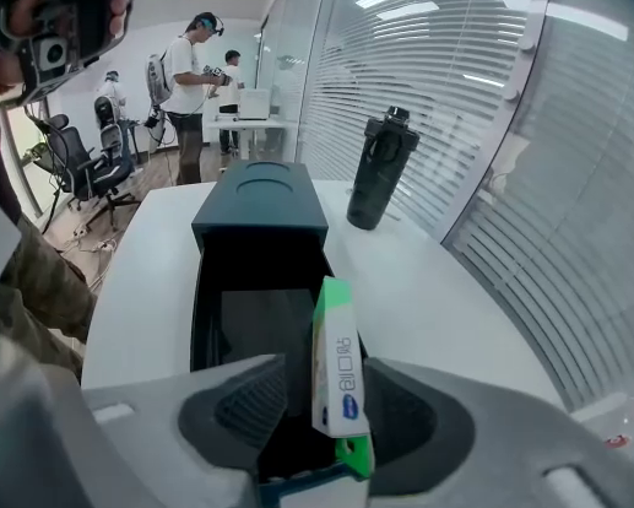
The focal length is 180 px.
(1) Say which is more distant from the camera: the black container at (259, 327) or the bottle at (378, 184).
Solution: the bottle
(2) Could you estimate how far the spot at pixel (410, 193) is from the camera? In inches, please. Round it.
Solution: 18 inches
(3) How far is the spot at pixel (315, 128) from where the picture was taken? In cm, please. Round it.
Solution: 90 centimetres
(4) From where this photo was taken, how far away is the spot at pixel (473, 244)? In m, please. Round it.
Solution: 0.32 metres
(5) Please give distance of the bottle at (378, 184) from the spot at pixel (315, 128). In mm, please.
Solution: 834 millimetres
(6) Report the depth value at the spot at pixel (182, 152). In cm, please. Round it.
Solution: 138 centimetres
